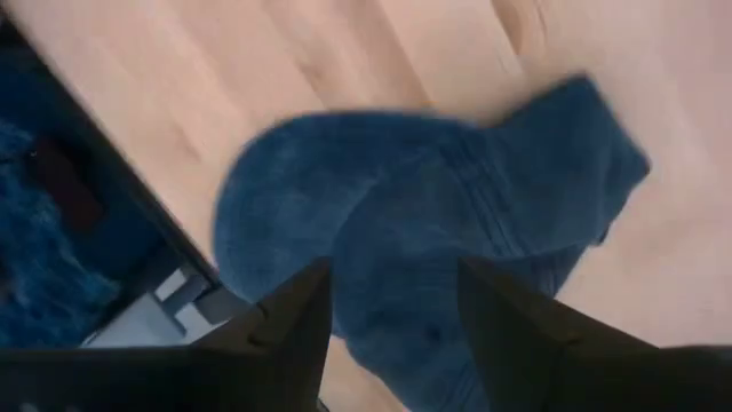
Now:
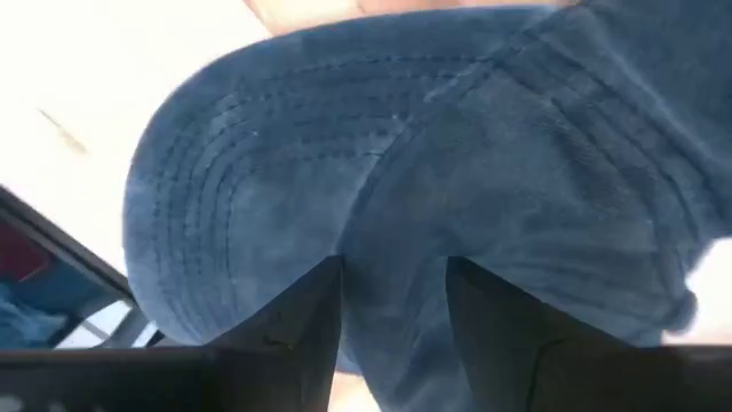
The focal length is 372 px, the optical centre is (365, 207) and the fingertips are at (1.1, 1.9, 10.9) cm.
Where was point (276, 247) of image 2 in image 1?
[302, 232]
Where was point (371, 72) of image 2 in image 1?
[372, 142]
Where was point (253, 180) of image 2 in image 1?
[296, 189]
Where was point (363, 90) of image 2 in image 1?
[366, 151]
